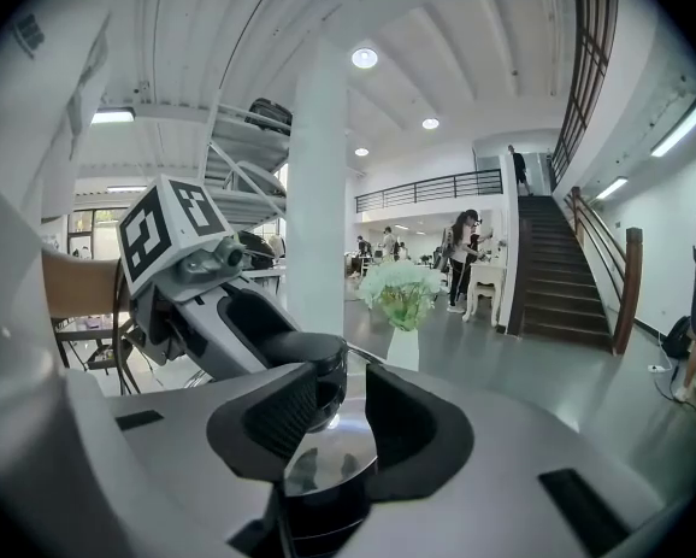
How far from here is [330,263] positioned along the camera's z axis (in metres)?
0.946

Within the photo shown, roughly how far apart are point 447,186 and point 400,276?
702.4cm

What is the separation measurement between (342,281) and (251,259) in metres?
0.529

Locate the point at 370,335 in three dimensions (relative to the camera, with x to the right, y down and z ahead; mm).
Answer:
(257, 650, 2038)

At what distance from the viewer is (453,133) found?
4884mm

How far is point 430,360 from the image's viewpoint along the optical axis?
1.497 meters

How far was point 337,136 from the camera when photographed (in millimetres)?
862

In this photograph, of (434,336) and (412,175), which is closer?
(434,336)

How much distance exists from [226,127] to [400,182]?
702.8cm

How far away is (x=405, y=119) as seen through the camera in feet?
16.341

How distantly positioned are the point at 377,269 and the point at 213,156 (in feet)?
4.899

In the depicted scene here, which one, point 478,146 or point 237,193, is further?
point 478,146

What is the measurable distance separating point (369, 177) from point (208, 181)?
279.74 inches

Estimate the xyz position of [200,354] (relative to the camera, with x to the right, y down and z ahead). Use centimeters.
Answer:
(-10.2, 5.4, 10.0)

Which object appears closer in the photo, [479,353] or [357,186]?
[479,353]

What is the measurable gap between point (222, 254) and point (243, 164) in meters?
1.118

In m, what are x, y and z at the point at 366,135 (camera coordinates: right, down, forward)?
(0.779, -5.670, 6.084)

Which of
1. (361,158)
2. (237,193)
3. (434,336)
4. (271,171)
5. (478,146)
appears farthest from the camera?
(361,158)

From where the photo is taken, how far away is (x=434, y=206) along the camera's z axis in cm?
589.6

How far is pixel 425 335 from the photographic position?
197.7 centimetres

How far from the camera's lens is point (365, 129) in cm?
570.6

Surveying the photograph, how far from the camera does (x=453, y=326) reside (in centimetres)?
214.1

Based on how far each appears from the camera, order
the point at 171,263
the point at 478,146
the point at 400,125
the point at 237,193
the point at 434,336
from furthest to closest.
the point at 400,125 → the point at 478,146 → the point at 434,336 → the point at 237,193 → the point at 171,263
